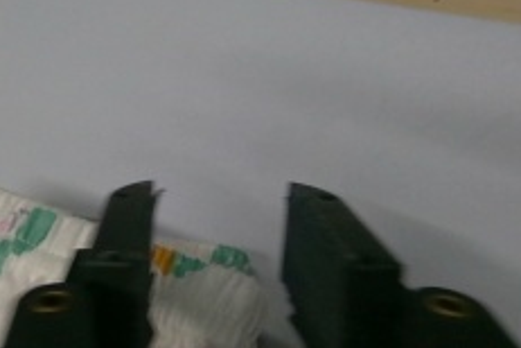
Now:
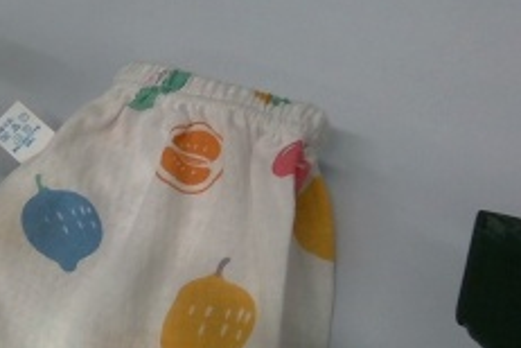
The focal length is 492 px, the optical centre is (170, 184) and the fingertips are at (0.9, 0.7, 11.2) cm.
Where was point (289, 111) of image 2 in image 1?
[199, 289]
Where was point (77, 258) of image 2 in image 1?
out of view
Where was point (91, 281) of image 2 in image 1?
out of view
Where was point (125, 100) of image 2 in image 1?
out of view
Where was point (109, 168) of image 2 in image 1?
out of view
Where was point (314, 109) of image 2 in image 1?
[239, 277]
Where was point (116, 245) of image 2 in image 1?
out of view
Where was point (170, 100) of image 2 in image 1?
[24, 267]
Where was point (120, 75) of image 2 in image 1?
out of view
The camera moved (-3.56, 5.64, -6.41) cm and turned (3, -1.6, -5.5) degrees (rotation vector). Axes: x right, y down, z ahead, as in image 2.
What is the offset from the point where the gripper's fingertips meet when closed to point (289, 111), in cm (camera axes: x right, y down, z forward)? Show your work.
Match in image 1: (199, 289)
Lens distortion: small
Without the rotation = (199, 289) rotated by (-3, 1.6, 5.5) degrees = (202, 319)
Shift in y = 319 - 111 = 208 px
Pixels from centre = 319 - 184 = 135 px
Depth = (focal length * move down - pixels from centre * move ahead) / shift = (492 * 5.64 - 135 * (-6.41)) / 208 = (2774.88 - (-865.35)) / 208 = 3640.23 / 208 = 17.5 cm
Right of the camera = (x - centre x) * depth / focal length = (289 - 170) * 17.5 / 492 = 4.2 cm
Down from the camera = (y - centre y) * depth / focal length = (111 - 184) * 17.5 / 492 = -2.6 cm
Offset = (right, down, depth) - fingertips = (4.2, -2.6, 17.5) - (0.9, 0.7, 11.2) = (3.3, -3.3, 6.3) cm
If I closed now, would that point be between the fingertips? no
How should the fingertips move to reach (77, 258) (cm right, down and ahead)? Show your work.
Match in image 1: out of view, so can't triangulate
Depth by eye: about 18.5 cm
Right of the camera = (x - centre x) * depth / focal length = (77 - 170) * 18.5 / 492 = -3.5 cm
Down from the camera = (y - centre y) * depth / focal length = (258 - 184) * 18.5 / 492 = 2.8 cm
Offset = (right, down, depth) - fingertips = (-3.5, 2.8, 18.5) - (0.9, 0.7, 11.2) = (-4.4, 2.1, 7.3) cm
If I closed now, would that point be between the fingertips? no
